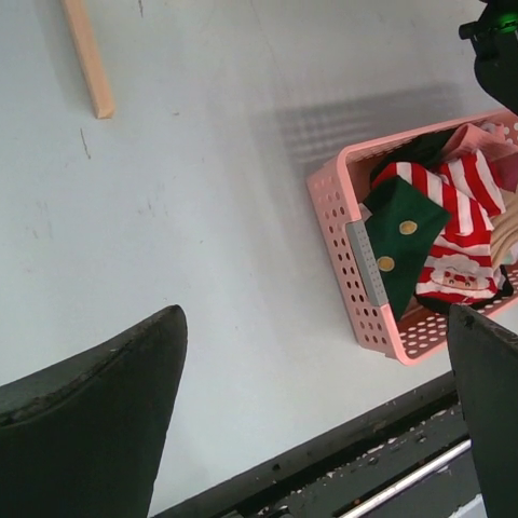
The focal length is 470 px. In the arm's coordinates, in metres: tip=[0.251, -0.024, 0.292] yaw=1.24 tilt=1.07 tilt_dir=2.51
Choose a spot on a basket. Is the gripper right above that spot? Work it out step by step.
Basket: at (336, 191)
Spot straight below the gripper: (157, 315)
Error right in the image ≈ 0.146 m
Error up in the image ≈ 0.116 m
Image right, in the arm's axes = (cos(yaw), sin(yaw)) = (cos(1.24), sin(1.24)) = (0.325, 0.946)
Image up, in the arm's axes = (-sin(yaw), cos(yaw)) = (-0.946, 0.325)
Move = error right × image right + error up × image up = 0.146 × (0.325, 0.946) + 0.116 × (-0.946, 0.325) = (-0.062, 0.176) m
Target = tip + move = (0.251, -0.024) + (-0.062, 0.176) = (0.189, 0.152) m
Length of the move = √((-0.062)² + 0.176²) = 0.187 m
Lined up (within 0.02 m)? 0.187 ≥ 0.02, so no
